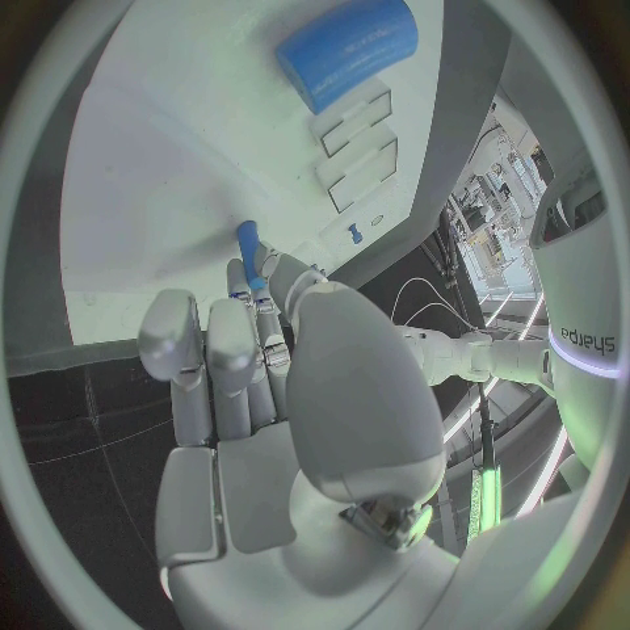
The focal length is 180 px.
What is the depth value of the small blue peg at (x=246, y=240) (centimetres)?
12.4 centimetres, roughly.
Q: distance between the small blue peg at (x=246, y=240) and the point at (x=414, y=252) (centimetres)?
The distance is about 74.5 centimetres.
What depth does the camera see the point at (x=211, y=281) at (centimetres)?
Its depth is about 17.6 centimetres.
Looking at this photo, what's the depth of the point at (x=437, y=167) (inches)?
It's about 7.3 inches away.
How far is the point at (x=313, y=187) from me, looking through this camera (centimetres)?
It's about 14.0 centimetres away.
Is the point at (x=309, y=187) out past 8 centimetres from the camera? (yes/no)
Yes.
